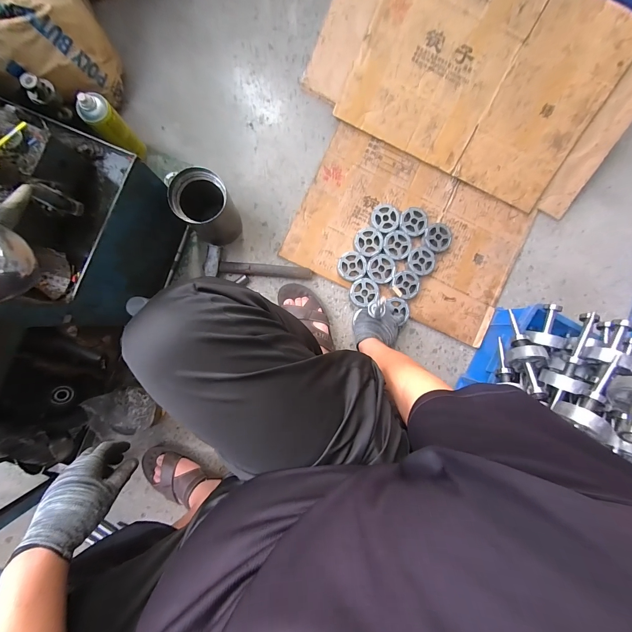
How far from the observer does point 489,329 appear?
794 millimetres

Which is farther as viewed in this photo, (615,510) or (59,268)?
(59,268)

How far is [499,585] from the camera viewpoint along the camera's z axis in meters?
0.136

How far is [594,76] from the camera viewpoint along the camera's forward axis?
69.4 cm

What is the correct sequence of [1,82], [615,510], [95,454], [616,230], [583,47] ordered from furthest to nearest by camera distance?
1. [616,230]
2. [583,47]
3. [1,82]
4. [95,454]
5. [615,510]

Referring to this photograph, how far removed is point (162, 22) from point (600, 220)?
1.360 meters

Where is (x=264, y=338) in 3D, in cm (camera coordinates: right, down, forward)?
(-5.6, 2.5, 30.6)

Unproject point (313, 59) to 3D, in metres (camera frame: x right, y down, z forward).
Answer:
(-0.005, -0.687, 0.757)

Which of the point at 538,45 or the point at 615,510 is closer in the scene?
the point at 615,510

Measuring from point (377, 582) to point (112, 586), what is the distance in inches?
16.39

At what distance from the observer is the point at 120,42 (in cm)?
75.4

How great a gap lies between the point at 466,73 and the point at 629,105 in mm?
423

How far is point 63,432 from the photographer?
2.186 ft

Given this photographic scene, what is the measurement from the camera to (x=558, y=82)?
2.305ft

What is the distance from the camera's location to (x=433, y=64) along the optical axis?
0.715 meters

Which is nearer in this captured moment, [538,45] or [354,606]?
[354,606]

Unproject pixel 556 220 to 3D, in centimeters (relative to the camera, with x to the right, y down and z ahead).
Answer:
(70.6, -27.9, 82.9)

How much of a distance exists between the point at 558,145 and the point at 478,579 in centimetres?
101.1

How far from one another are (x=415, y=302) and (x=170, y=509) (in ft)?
2.813

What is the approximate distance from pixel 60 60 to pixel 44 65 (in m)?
0.032

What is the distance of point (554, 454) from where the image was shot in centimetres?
18.8

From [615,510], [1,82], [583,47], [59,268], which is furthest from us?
[583,47]

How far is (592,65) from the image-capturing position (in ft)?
2.263
